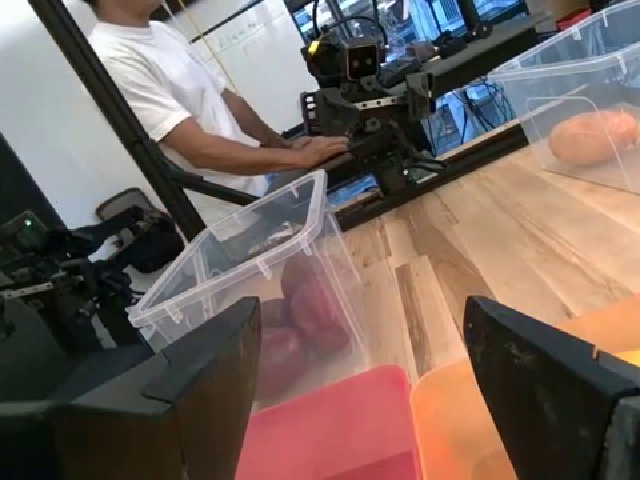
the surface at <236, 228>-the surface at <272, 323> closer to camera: the surface at <272, 323>
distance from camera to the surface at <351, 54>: 56cm
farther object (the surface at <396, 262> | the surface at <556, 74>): the surface at <396, 262>
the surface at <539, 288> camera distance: 38cm
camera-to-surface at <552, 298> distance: 36cm
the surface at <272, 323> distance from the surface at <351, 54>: 37cm
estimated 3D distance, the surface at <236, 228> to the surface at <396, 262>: 22cm
